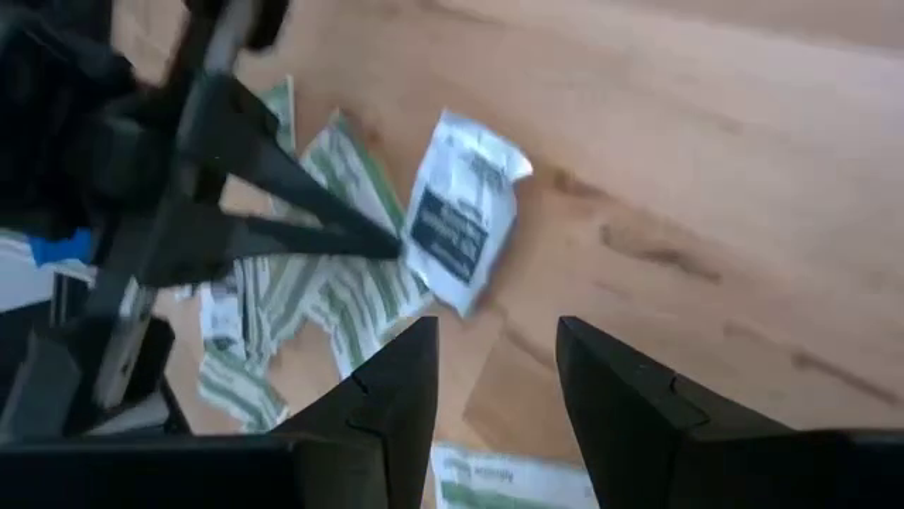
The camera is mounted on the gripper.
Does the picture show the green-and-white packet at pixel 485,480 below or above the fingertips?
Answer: The green-and-white packet at pixel 485,480 appears below the fingertips in the picture.
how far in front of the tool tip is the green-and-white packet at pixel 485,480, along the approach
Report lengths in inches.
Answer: The along-axis distance from the fingertips to the green-and-white packet at pixel 485,480 works out to 0.7 in.
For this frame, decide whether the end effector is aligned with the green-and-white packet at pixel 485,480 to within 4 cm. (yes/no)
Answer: No.
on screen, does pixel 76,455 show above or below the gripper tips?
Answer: Pixel 76,455 appears below the gripper tips in the picture.
